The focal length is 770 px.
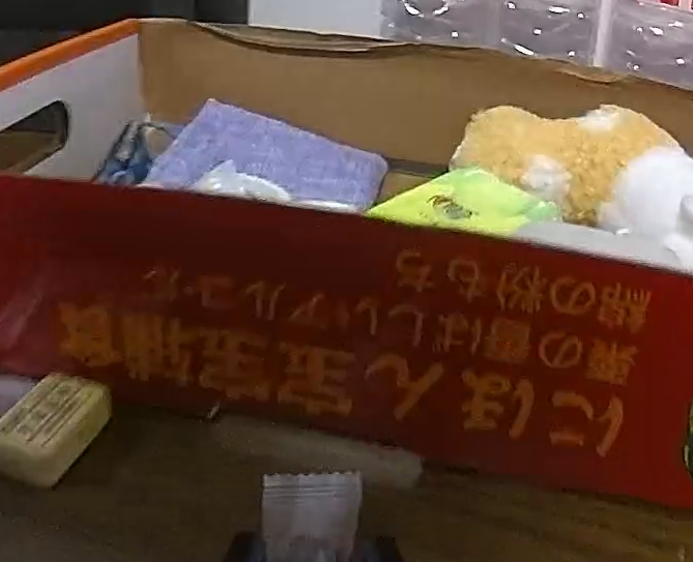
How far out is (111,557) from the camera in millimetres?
168

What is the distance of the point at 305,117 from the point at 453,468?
0.798 ft

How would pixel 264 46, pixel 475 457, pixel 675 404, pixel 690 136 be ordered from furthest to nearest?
pixel 264 46 → pixel 690 136 → pixel 475 457 → pixel 675 404

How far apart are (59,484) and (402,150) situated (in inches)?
10.21

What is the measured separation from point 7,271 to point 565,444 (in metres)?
0.158

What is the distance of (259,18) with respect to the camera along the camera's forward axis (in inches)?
20.19

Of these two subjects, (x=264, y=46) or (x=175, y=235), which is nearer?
(x=175, y=235)

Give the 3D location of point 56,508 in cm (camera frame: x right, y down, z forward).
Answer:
(-7.4, 5.7, 18.0)

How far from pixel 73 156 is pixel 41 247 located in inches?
6.73

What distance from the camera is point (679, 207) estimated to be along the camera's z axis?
0.262 meters

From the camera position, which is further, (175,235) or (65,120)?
(65,120)

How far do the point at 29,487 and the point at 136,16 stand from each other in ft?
0.988

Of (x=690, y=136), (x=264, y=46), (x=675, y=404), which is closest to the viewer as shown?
(x=675, y=404)

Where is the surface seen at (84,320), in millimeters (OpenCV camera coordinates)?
(-72, 10, 205)

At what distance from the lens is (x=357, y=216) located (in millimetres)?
171

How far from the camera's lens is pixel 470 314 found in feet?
0.581

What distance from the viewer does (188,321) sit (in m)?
0.197

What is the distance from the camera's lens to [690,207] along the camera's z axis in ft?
0.842

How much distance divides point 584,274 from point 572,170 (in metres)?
0.151

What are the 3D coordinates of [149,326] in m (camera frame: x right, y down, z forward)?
(-0.052, 0.012, 0.200)

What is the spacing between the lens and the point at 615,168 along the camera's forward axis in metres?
0.300

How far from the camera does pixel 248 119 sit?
1.260ft

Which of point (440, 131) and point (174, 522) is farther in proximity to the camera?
point (440, 131)
